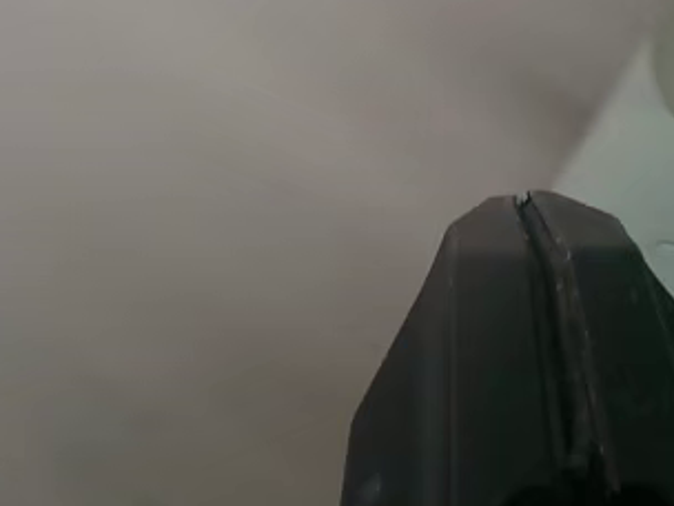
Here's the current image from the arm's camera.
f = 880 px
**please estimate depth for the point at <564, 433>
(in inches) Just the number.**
2.4

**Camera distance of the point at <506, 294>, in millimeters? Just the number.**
69

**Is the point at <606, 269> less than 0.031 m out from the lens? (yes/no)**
no

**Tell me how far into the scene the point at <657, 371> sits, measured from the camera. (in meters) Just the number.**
0.063

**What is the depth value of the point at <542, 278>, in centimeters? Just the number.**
7.0

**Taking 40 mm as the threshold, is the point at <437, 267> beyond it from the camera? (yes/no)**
yes

